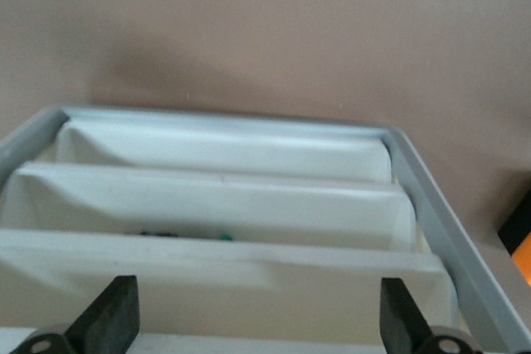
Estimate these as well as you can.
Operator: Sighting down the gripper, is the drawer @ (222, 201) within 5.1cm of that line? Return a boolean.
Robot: True
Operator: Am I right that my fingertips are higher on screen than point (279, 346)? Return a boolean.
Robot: True.
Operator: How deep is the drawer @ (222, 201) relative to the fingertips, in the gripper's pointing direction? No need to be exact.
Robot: 0.11m more.
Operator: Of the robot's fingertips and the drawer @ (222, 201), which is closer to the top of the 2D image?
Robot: The drawer @ (222, 201) is nearer the top of the 2D image than the robot's fingertips.
